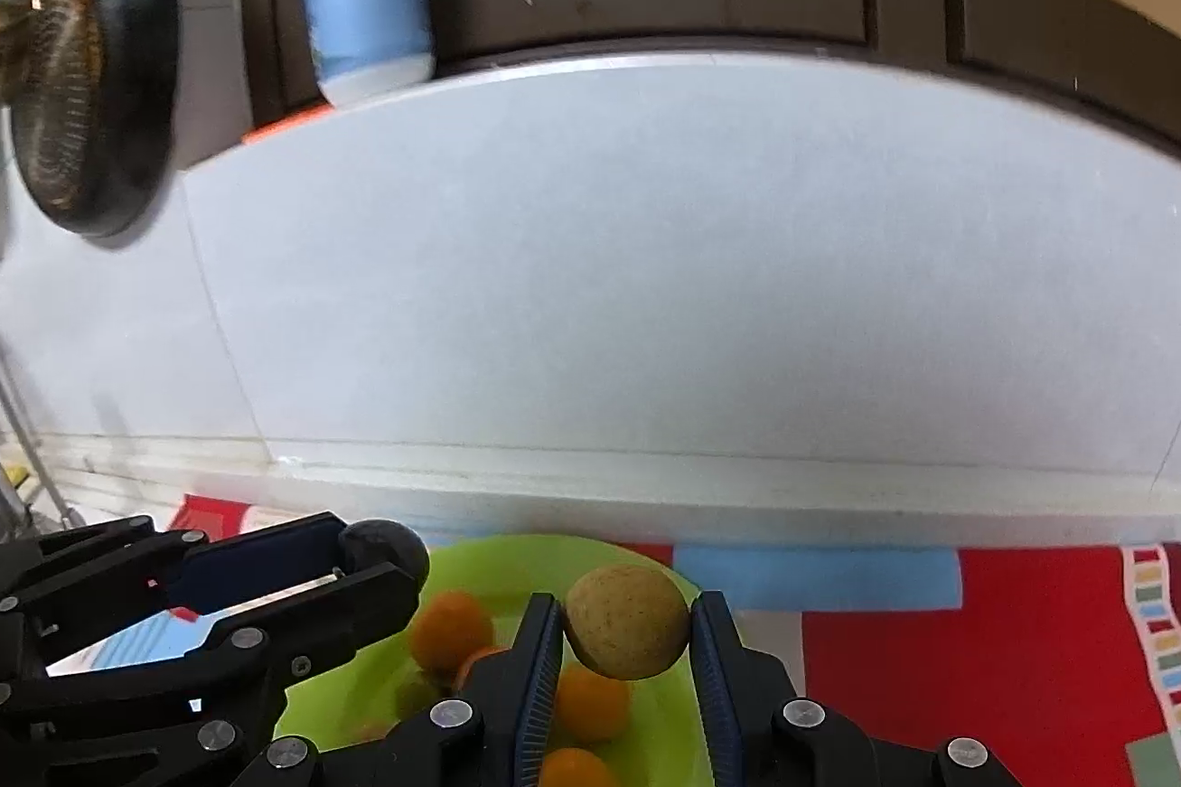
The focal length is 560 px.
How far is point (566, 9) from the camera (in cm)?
20.8
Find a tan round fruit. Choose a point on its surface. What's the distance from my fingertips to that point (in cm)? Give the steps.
Where the fingertips would meet: at (629, 612), depth ≈ 12.9 cm
Tan round fruit: at (624, 610), depth ≈ 11.1 cm
Ahead = object depth − fingertip depth = 11.1 − 12.9 = -1.8 cm
Right of the fingertips ≈ -0.1 cm
Down from the fingertips ≈ -0.6 cm
Distance = √(ahead² + right² + down²) = √((-1.8)² + (-0.1)² + (-0.6)²) = 1.9 cm
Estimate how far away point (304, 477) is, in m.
0.313
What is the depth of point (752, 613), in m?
0.262
